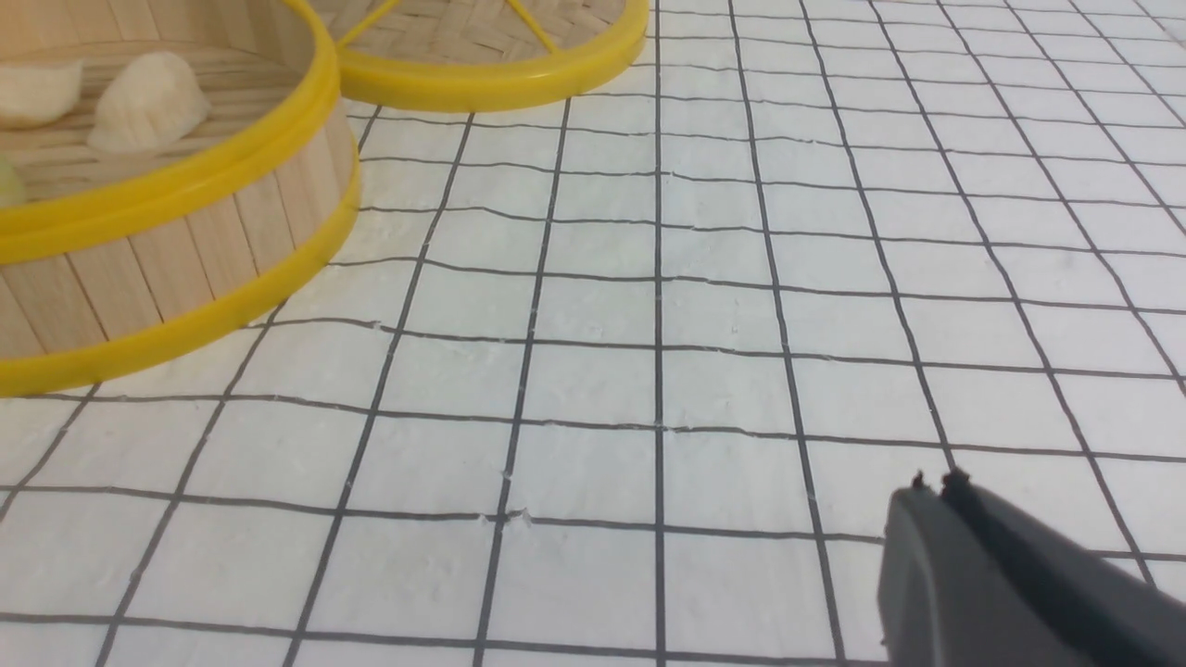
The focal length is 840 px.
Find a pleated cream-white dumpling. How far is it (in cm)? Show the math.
Position in the image: (154, 105)
Edges: (91, 132), (196, 79)
Size in pixels = sqrt((196 - 91)^2 + (132 - 79)^2) = 118 px
True size ≈ 4.7 cm
Depth = focal length * true size / size in pixels = 840 * 4.7 / 118 = 33.5 cm
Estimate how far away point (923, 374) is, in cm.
30.7
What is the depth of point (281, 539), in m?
0.244
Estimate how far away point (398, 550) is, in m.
0.243
